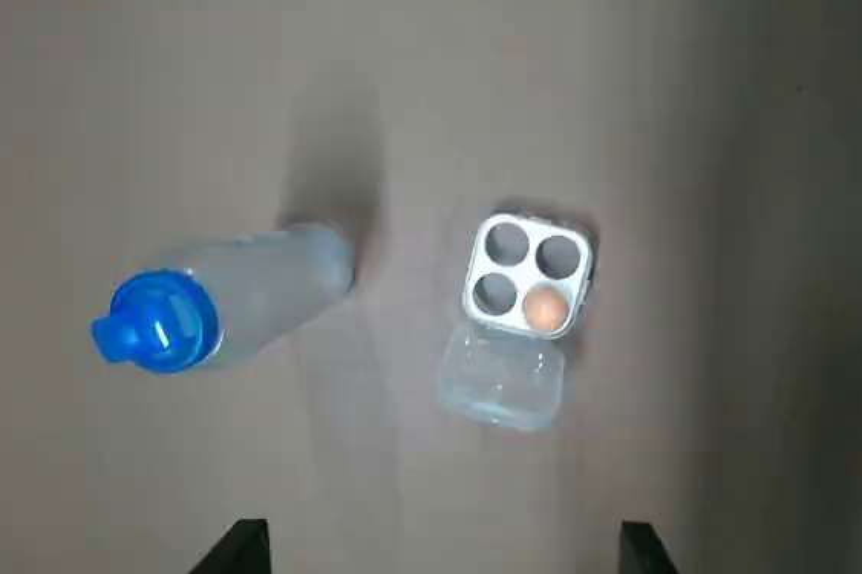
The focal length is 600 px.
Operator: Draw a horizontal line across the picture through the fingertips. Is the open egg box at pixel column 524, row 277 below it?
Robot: no
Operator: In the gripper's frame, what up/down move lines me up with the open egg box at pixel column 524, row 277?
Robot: up 5.6 cm
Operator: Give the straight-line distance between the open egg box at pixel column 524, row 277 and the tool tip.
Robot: 39.6 cm
